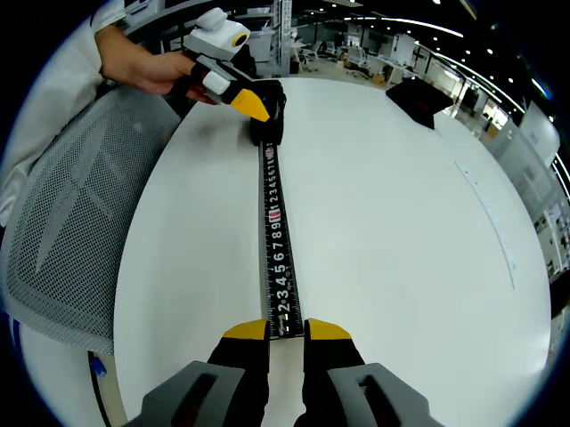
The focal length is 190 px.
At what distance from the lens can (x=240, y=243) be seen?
0.542 feet

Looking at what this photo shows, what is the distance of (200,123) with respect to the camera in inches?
11.40

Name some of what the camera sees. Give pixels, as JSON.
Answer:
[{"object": "chair", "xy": [72, 232]}]

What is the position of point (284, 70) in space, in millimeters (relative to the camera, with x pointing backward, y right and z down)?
(-786, -20, -860)

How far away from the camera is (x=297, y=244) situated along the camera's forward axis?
16.7cm

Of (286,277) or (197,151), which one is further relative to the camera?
(197,151)

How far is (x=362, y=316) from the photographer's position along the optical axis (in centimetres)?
13.4

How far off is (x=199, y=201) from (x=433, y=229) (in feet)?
0.903

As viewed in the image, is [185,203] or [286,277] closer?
[286,277]

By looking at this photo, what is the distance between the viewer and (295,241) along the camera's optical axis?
168mm

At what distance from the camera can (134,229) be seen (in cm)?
16.6

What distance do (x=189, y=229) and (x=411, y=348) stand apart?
24.0 centimetres

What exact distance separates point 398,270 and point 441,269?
0.065 m

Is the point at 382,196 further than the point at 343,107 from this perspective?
No

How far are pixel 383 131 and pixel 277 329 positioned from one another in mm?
359

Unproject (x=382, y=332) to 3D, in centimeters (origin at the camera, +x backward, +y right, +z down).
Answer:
(-12.6, 7.9, 9.0)

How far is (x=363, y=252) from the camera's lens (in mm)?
164

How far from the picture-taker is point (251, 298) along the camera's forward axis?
0.460 feet
